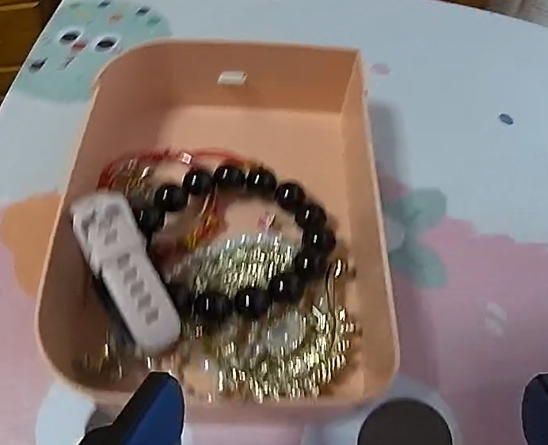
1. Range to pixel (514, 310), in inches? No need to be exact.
9 inches
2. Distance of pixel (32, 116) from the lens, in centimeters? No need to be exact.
27 centimeters
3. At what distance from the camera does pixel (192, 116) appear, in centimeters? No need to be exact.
27 centimeters
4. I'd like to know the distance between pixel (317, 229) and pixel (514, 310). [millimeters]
107 millimeters
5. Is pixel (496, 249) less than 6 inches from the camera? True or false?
false
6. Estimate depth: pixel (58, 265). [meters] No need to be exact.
0.17 meters
